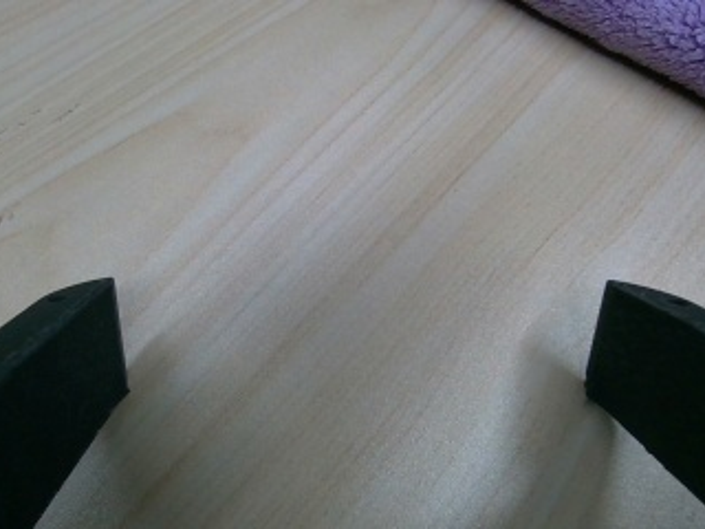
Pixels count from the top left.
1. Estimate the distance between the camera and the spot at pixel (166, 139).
124 mm
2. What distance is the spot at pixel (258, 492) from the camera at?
89 mm
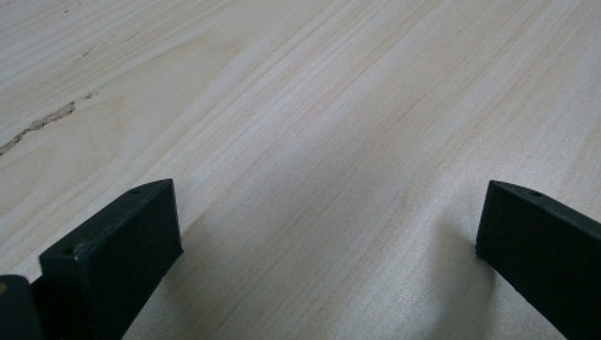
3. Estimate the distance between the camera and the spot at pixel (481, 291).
93 mm
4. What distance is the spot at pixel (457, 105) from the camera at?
125 mm
